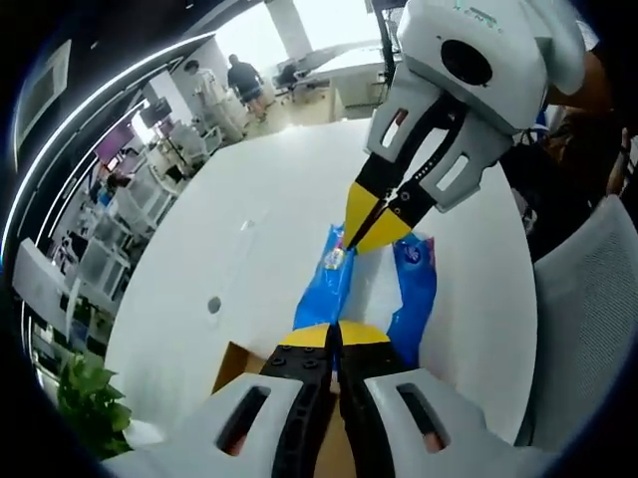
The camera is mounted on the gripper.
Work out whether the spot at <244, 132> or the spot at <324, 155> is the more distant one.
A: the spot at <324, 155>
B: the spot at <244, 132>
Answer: B
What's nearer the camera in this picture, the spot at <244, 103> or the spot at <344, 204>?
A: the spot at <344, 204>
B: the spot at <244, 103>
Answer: A
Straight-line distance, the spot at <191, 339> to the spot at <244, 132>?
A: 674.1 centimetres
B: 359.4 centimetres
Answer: B
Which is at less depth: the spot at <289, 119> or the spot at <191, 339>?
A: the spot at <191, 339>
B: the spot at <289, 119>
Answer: A
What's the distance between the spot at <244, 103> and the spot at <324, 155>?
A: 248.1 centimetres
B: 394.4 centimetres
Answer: B
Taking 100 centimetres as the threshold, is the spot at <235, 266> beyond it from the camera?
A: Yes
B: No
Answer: B
